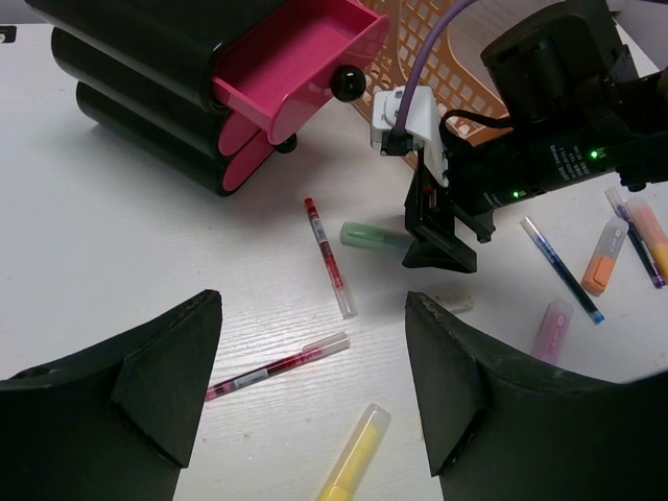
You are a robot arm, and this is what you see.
Input: Which way should a wrist camera swing, left or right, to re-center its view from the green highlighter at pixel 358,235 to the purple highlighter at pixel 555,324? Return JSON.
Output: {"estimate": "right"}
Input: With the picture turned half a revolution, where would the gripper lie relative to the purple highlighter at pixel 555,324, right or left? Return JSON.
Output: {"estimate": "right"}
Input: On which side should I place a label so it stays clear of the orange highlighter at pixel 599,270, right or left? Return JSON.
Output: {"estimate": "left"}
Input: To carry something from the green highlighter at pixel 358,235 over to the orange highlighter at pixel 599,270, which direction in the camera image does the arm travel, right or left? Return JSON.
Output: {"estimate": "right"}
